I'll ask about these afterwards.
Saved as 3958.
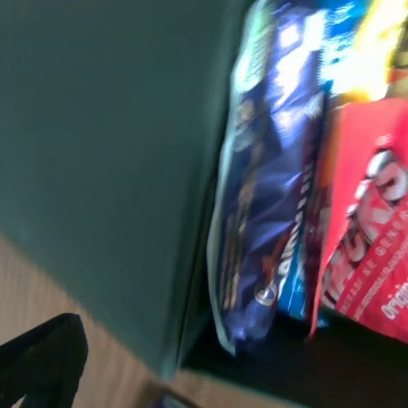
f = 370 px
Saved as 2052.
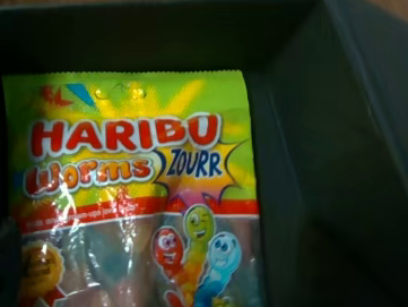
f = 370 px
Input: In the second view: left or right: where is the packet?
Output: Left
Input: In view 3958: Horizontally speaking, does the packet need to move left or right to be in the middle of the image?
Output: Left
